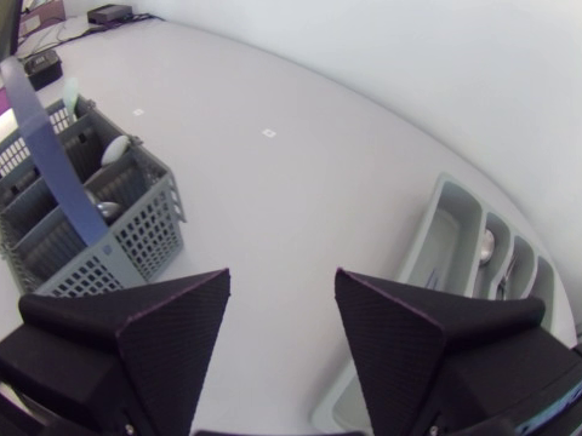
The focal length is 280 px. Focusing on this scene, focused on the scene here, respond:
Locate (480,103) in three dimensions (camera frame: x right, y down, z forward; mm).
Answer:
(376, -219, 414)

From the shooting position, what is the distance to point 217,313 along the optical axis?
0.330 ft

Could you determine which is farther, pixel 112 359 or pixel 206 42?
pixel 206 42

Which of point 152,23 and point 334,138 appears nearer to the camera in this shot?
point 334,138

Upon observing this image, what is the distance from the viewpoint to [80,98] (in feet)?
0.744

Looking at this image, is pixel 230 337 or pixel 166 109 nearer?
pixel 230 337

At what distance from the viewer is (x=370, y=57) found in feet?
1.616

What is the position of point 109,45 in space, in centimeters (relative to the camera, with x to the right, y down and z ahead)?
(-53.3, -50.0, 55.9)

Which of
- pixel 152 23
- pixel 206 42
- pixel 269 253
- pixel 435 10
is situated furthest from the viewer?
pixel 152 23

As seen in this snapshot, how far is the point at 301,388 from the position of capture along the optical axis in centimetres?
22.4

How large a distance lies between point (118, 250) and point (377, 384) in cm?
18.9

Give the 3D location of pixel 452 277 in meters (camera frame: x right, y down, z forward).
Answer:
(0.205, 0.078, 0.302)

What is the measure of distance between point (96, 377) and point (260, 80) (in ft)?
1.873

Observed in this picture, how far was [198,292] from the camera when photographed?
0.081 m

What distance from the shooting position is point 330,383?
0.230 m

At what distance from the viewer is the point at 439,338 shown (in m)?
0.049

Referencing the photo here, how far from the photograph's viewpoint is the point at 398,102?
1.722ft

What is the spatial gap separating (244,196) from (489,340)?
315 mm

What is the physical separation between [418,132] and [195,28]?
27.93 inches

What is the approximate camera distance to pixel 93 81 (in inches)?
17.38

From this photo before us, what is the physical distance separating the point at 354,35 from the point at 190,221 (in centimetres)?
49.1

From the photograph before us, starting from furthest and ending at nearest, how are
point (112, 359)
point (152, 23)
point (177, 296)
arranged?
point (152, 23) → point (177, 296) → point (112, 359)

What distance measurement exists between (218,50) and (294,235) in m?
0.542
